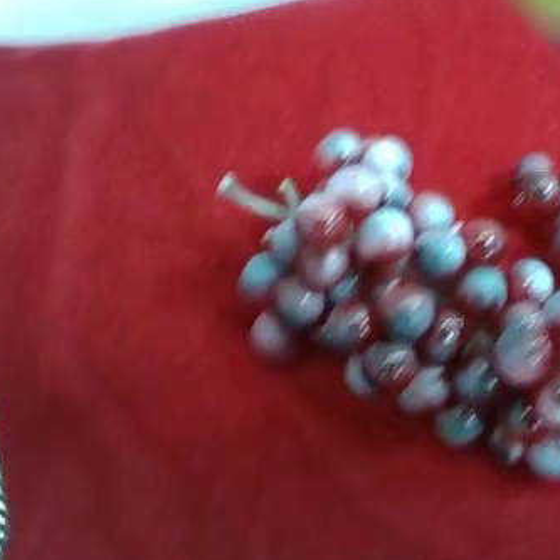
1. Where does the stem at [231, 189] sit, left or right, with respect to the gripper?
I'm going with left.
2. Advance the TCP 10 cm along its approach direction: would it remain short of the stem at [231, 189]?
Yes.
